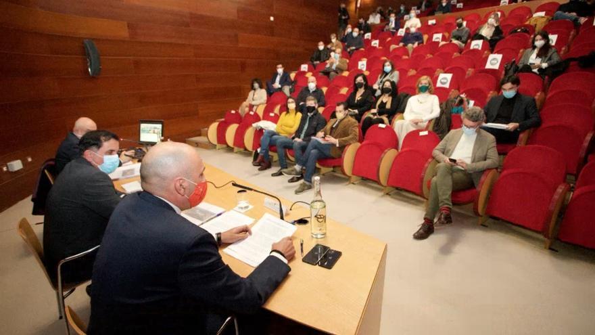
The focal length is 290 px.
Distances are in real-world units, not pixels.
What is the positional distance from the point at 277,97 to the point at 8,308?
5343 millimetres

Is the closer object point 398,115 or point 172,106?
point 398,115

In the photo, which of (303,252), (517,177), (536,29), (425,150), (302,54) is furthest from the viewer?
(302,54)

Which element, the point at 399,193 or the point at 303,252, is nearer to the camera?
the point at 303,252

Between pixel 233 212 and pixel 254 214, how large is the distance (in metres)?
0.14

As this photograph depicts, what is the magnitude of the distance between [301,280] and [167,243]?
1.88 ft

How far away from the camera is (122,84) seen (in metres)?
5.62

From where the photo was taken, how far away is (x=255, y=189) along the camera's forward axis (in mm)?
2102

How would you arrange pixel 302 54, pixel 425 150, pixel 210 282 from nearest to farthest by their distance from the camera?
pixel 210 282 < pixel 425 150 < pixel 302 54

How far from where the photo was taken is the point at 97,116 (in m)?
5.29

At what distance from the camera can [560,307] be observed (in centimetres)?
195

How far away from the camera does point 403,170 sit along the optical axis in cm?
343

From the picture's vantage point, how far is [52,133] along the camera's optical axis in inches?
181

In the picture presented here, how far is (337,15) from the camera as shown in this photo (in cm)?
1131

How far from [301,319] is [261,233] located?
0.59 metres

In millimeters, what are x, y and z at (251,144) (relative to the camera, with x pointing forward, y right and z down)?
(5449, -865, -429)

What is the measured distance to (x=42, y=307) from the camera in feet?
7.04

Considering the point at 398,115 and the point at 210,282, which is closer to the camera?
the point at 210,282

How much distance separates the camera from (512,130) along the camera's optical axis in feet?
11.3

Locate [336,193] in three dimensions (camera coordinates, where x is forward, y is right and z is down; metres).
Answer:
(3.88, 0.52, 0.35)

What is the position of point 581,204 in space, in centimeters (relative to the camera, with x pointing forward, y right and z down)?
(226, 220, 28)

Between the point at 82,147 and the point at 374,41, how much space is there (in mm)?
8598

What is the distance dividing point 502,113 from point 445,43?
11.4ft
